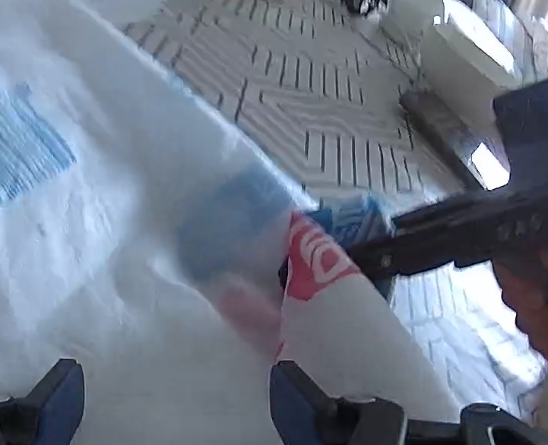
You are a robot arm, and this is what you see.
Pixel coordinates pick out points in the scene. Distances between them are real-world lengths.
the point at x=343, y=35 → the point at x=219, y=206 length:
49.9 cm
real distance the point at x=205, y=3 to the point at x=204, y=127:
33.1 cm
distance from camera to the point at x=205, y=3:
55.1 cm
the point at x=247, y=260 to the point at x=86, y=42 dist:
14.1 cm
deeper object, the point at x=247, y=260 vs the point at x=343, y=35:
the point at x=343, y=35
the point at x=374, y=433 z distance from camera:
9.3 cm
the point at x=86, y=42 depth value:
27.5 cm
